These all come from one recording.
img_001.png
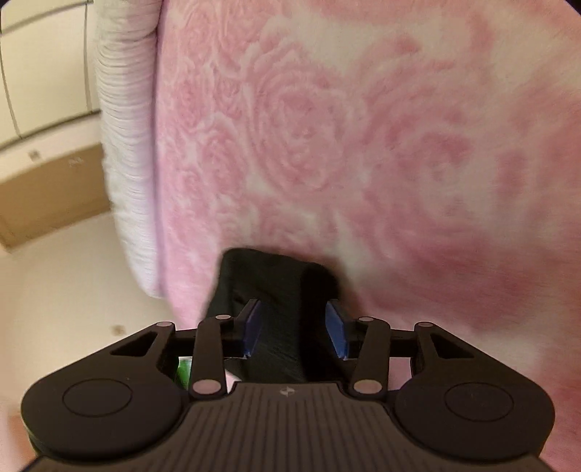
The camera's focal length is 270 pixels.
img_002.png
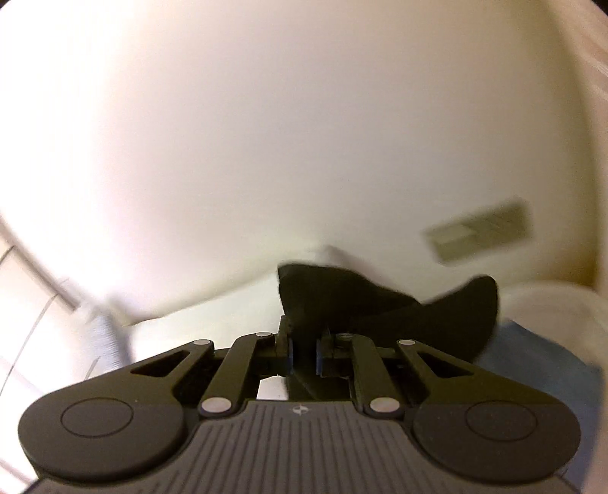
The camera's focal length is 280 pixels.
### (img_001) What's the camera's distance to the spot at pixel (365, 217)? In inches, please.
About 5.6 inches

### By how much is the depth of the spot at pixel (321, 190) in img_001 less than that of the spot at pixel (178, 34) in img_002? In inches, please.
4.5 inches

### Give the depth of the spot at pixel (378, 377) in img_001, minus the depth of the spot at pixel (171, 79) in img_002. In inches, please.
-11.2 inches

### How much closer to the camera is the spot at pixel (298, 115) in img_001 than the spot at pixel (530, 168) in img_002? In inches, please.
5.3 inches

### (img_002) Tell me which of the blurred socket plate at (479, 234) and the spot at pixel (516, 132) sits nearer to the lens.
The spot at pixel (516, 132)

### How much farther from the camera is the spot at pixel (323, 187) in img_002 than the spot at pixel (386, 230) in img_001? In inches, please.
12.2 inches

